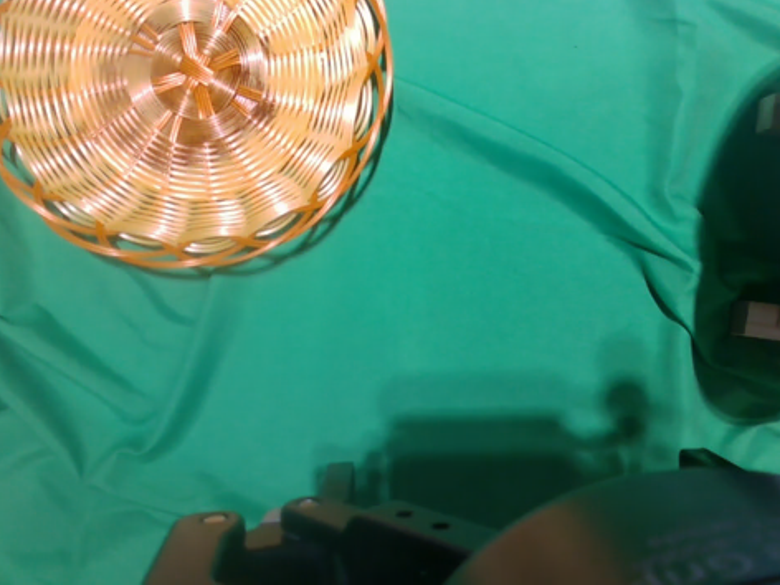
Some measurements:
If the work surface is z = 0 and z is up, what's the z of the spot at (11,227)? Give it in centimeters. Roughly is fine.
0 centimeters
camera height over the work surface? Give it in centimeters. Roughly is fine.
42 centimeters
